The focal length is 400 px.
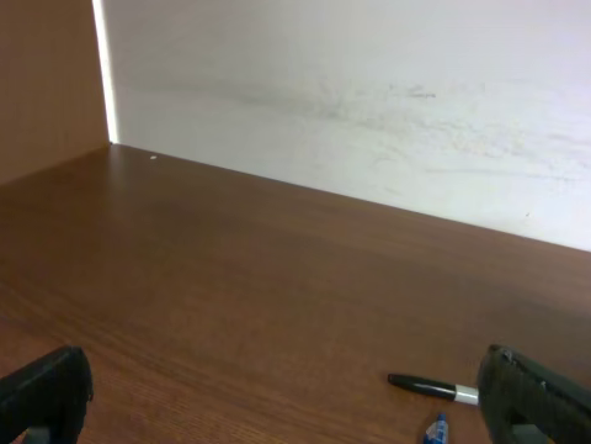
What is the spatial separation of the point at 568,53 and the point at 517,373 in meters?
0.534

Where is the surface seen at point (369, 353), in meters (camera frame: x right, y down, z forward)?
(0.065, 0.114, 0.348)

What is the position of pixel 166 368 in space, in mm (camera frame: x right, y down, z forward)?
(-101, 115, 311)

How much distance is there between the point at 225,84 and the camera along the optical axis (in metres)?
0.627

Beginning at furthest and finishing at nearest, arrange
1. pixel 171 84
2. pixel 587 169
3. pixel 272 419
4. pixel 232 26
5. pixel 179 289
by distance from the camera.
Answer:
pixel 171 84, pixel 232 26, pixel 587 169, pixel 179 289, pixel 272 419

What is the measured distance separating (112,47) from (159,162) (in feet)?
0.675

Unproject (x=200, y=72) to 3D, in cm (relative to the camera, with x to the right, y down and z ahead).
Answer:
(-15.2, -23.8, 63.3)

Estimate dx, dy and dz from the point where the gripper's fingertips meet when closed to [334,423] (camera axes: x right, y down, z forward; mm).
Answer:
(30, 110, 189)

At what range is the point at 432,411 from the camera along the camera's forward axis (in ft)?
0.992

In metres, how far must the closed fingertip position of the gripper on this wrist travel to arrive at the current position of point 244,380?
0.234

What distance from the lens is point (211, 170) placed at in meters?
0.676

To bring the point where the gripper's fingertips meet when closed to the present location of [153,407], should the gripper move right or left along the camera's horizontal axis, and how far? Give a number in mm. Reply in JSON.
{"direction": "left", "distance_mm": 98}

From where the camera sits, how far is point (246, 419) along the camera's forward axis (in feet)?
0.916

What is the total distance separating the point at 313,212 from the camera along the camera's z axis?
1.898 ft

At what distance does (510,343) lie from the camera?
37.9 centimetres

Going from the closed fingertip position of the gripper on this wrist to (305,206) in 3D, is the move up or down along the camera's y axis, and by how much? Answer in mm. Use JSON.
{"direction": "up", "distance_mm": 57}

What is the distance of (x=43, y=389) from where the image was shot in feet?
0.252

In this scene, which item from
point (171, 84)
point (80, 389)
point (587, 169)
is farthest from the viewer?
point (171, 84)

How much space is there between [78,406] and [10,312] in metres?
0.327

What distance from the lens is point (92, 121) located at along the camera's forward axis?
0.691 metres

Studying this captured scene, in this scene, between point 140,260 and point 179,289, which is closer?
point 179,289

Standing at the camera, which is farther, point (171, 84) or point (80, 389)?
point (171, 84)

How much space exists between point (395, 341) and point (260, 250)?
0.187 meters

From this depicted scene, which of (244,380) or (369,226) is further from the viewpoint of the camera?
(369,226)

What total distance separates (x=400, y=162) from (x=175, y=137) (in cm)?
38.5

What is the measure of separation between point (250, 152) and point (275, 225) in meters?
0.183

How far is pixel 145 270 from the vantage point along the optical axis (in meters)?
0.417
